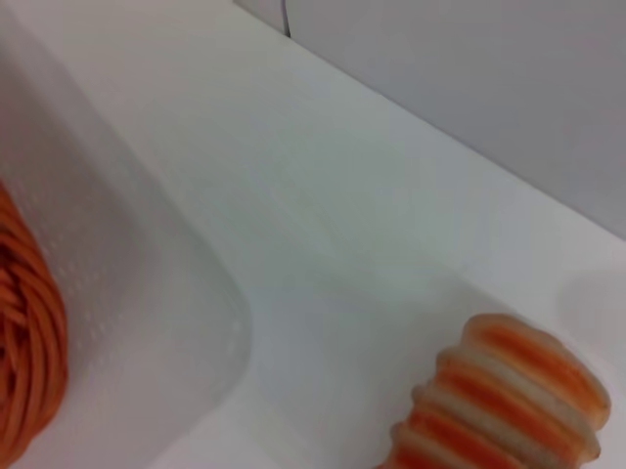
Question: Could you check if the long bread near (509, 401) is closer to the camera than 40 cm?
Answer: yes

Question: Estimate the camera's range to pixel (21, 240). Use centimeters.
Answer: 17

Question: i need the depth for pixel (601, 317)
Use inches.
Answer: 9

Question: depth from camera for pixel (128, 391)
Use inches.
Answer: 9

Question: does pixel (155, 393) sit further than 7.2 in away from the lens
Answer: yes

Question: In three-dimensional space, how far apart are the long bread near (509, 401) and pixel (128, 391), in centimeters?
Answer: 15

